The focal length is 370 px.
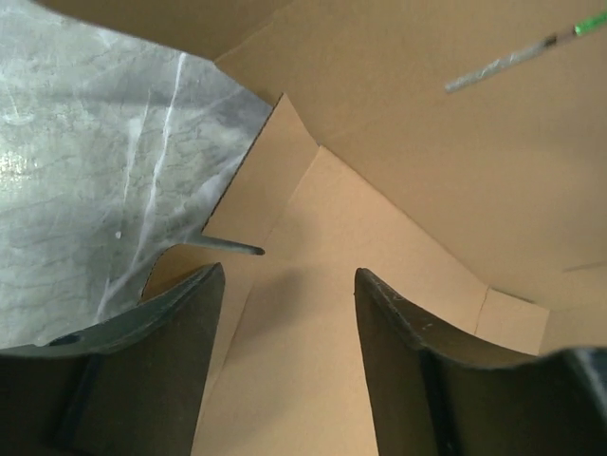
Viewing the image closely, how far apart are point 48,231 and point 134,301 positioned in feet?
0.15

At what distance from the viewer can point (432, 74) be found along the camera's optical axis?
0.448ft

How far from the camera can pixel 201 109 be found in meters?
0.18

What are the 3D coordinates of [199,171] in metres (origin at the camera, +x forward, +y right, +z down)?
(0.180, -0.050, -0.029)

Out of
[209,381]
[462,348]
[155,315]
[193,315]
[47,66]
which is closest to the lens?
[462,348]

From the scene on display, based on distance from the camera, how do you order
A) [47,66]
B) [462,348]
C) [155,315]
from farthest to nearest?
[47,66] > [155,315] > [462,348]

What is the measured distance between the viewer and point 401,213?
25.0 centimetres

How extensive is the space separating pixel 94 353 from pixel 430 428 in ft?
0.20

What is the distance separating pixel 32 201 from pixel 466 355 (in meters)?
0.16

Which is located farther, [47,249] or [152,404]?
[47,249]

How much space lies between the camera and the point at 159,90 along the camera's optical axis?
167 mm

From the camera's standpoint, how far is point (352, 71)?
145 mm

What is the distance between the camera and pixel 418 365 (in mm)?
69

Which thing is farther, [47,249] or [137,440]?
[47,249]

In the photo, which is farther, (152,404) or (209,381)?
(209,381)

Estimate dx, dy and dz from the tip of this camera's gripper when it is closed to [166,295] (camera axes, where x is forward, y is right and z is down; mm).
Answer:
(-42, -33, 1)

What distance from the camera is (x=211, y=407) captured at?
0.578 ft

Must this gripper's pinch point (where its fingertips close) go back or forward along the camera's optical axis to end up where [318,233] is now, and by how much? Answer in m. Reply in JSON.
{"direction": "forward", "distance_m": 0.059}

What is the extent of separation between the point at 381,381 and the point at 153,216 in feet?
0.40

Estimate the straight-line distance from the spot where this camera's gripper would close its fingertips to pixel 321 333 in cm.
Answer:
8.4

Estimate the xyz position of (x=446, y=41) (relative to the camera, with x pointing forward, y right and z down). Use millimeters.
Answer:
(122, 48, -63)

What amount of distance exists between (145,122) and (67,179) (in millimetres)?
40

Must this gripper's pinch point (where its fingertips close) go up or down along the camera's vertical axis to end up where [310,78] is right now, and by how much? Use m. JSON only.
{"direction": "up", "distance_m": 0.081}

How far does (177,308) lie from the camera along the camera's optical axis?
0.328ft

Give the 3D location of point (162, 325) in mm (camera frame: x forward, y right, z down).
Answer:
(89, -34, 23)

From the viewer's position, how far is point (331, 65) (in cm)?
14.4
